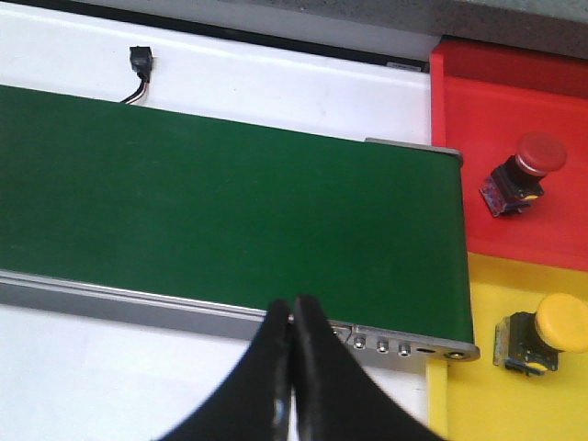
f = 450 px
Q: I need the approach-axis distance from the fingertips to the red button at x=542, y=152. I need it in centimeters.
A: ~25.3 cm.
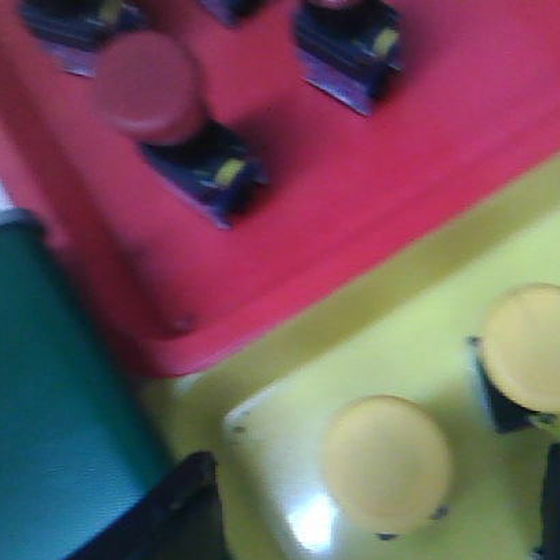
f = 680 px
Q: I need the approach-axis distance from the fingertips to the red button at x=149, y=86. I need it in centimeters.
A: ~13.7 cm.
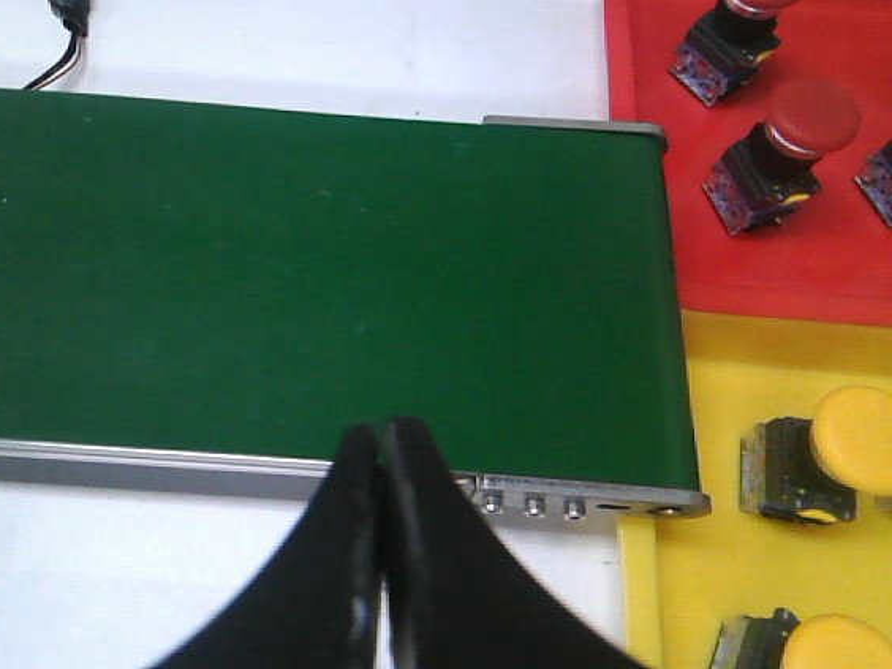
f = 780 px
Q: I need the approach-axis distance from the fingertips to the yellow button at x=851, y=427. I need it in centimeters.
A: ~13.5 cm.
